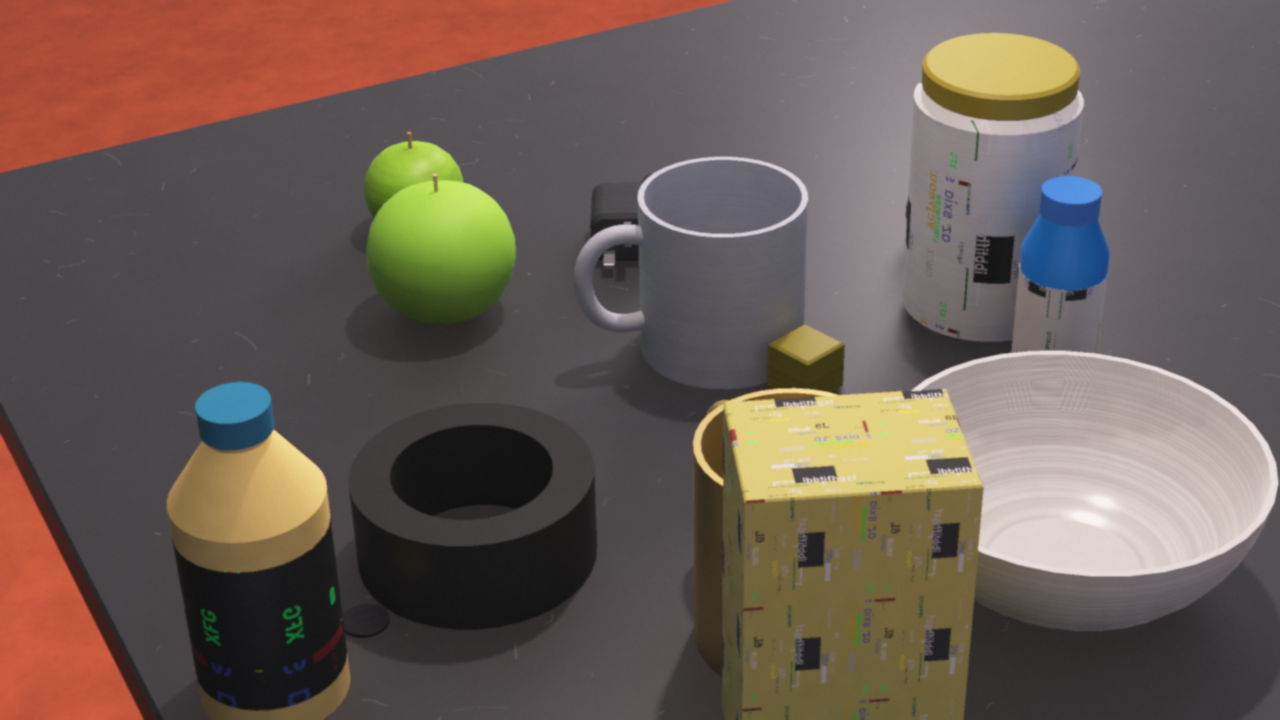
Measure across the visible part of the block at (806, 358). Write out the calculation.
True size ≈ 3.9 cm
Edge pixels: (768, 356), (843, 360)
Size in the image = √((843 - 768)² + (360 - 356)²) = 75 px
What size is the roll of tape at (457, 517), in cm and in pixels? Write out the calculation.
True size ≈ 11.1 cm
Edge pixels: (354, 528), (595, 504)
Size in the image = √((595 - 354)² + (528 - 504)²) = 242 px
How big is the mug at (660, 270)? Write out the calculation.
True size ≈ 12.1 cm
Edge pixels: (575, 268), (805, 275)
Size in the image = √((805 - 575)² + (275 - 268)²) = 230 px
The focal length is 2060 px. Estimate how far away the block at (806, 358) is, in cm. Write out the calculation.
Distance from the camera = focal length · true size / size in the image = 2060 · 3.9 / 75 = 107.1 cm
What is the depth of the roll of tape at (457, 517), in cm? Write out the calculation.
Distance from the camera = focal length · true size / size in the image = 2060 · 11.1 / 242 = 94.5 cm
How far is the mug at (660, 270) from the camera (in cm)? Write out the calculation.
Distance from the camera = focal length · true size / size in the image = 2060 · 12.1 / 230 = 108.4 cm
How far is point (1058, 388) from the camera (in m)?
1.004
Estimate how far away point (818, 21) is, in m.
1.509
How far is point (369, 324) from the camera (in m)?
1.161
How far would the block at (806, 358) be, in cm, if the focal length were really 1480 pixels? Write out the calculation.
Distance from the camera = focal length · true size / size in the image = 1480 · 3.9 / 75 = 77.0 cm
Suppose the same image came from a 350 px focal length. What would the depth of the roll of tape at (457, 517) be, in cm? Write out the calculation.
Distance from the camera = focal length · true size / size in the image = 350 · 11.1 / 242 = 16.1 cm
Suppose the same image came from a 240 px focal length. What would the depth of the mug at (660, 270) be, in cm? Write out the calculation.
Distance from the camera = focal length · true size / size in the image = 240 · 12.1 / 230 = 12.6 cm
